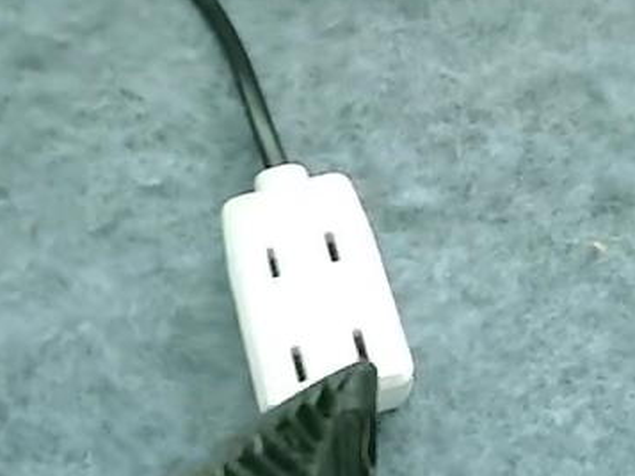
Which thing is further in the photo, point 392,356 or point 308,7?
point 308,7

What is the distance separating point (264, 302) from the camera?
158 mm

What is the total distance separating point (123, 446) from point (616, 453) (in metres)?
0.100

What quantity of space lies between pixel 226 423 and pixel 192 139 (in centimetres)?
7.0

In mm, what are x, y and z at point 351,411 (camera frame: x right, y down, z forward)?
(5, 24, 113)

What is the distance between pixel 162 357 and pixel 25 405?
2.8 centimetres

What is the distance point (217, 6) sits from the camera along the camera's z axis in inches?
8.46

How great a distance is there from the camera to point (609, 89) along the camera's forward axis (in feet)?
0.638

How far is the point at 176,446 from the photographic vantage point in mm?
168

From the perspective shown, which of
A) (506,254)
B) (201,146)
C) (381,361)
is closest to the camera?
(381,361)

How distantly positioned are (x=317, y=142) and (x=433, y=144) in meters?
0.028

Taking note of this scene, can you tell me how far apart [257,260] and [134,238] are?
0.040 m

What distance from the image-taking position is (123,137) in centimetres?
20.3

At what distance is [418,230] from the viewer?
7.22 inches

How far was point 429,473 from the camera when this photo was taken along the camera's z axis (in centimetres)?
16.0

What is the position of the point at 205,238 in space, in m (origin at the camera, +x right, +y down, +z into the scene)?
(-0.025, 0.000, 0.188)

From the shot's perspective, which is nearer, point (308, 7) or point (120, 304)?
point (120, 304)

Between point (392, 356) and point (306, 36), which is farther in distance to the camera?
point (306, 36)

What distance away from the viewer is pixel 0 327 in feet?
0.604

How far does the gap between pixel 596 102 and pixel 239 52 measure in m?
0.090

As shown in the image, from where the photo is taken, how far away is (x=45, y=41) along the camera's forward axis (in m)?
0.218

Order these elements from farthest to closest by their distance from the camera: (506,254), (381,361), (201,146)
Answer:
(201,146), (506,254), (381,361)

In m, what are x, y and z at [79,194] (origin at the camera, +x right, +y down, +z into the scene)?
(-0.055, -0.010, 0.197)
